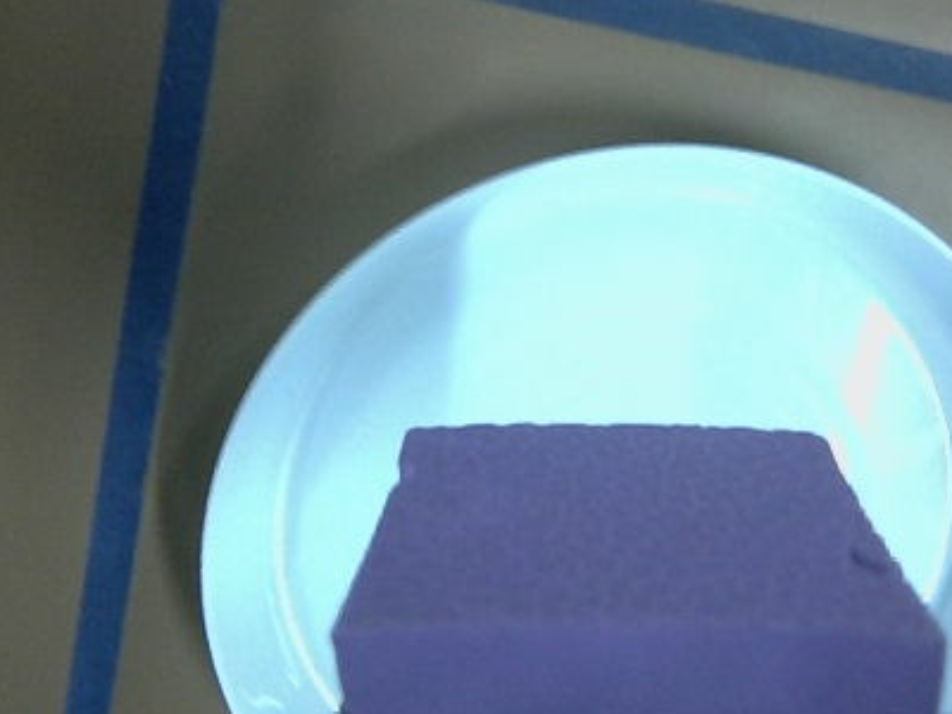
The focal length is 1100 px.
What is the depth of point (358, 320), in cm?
23.1
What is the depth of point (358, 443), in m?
0.240
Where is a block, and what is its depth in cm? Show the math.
Position in the image: (610, 631)
Endpoints: (334, 630), (938, 630)
Size in the image = 938 - 334 = 604 px
Real size ~ 6.1 cm
Distance = focal length * real size / size in the image = 1100 * 6.1 / 604 = 11.1 cm
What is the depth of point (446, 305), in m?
0.236
